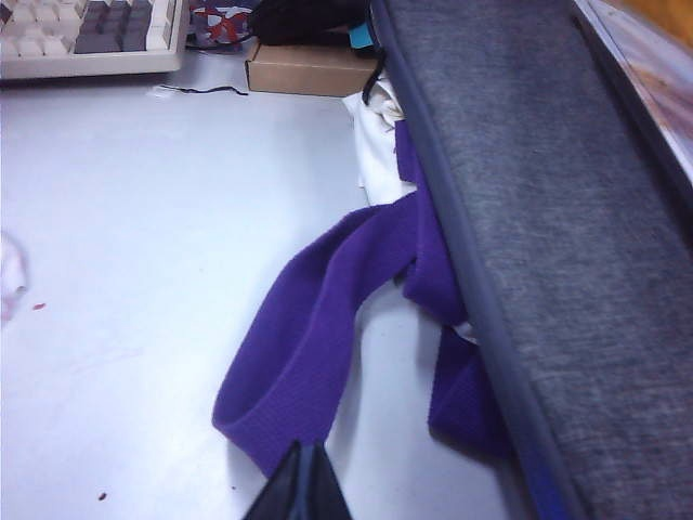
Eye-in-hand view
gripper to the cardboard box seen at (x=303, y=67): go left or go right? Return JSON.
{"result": "left"}
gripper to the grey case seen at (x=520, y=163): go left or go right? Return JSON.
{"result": "right"}
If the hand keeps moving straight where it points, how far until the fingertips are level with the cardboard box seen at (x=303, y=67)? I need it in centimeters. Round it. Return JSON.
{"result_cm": 41}
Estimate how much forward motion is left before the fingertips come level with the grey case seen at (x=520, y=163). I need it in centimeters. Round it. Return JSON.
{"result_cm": 16}
